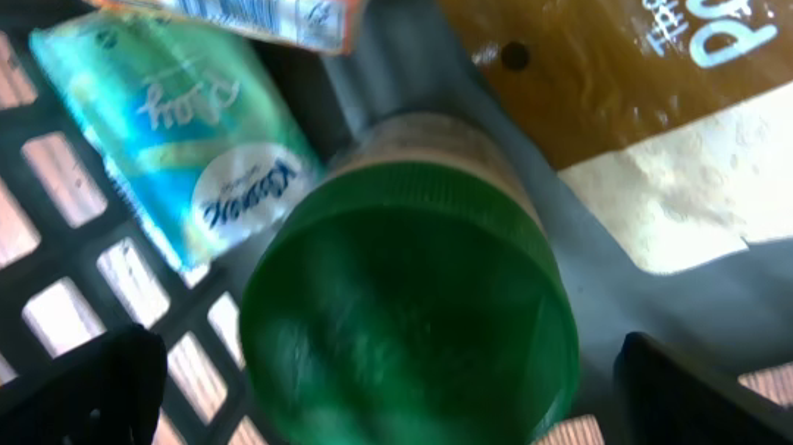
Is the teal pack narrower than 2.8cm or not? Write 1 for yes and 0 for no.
0

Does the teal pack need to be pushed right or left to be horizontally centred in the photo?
right

